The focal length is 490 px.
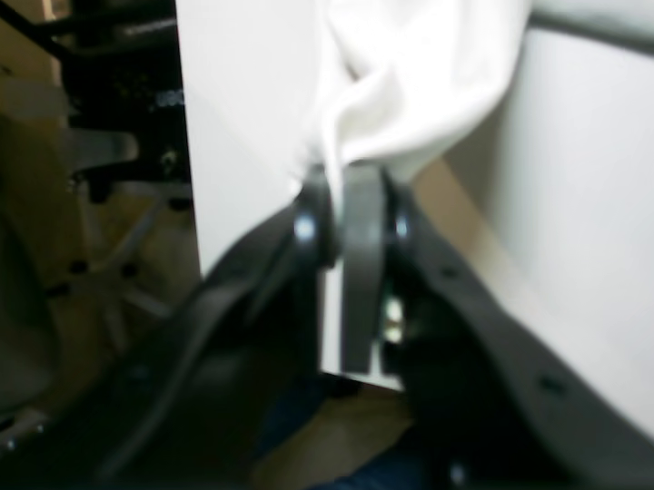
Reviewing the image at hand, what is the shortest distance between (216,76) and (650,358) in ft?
1.019

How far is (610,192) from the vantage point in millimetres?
219

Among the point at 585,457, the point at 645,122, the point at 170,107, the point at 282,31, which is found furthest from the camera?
the point at 170,107

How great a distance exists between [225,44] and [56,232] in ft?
5.750

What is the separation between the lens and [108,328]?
1663 millimetres

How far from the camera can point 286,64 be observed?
1.015 feet

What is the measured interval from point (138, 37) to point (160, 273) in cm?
75.5

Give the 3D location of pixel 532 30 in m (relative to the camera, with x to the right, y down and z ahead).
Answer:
(0.096, -0.101, 0.224)

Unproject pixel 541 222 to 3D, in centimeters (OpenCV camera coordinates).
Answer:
(10.6, -1.1, 24.0)

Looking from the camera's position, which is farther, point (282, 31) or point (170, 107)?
point (170, 107)

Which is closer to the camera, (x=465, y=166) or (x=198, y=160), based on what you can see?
(x=465, y=166)

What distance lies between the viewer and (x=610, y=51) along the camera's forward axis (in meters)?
0.208

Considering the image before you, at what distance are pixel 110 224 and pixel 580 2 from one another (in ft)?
5.326

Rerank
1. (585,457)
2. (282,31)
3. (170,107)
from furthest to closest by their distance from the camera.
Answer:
(170,107)
(282,31)
(585,457)

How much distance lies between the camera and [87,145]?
106.2cm

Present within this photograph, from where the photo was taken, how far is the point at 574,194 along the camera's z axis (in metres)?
0.229

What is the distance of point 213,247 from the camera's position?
1.266ft

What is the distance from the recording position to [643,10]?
0.196m

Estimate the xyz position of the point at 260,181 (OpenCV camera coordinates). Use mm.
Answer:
(-46, -45, 344)

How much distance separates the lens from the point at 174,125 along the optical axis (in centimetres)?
96.3

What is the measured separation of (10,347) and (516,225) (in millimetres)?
1237
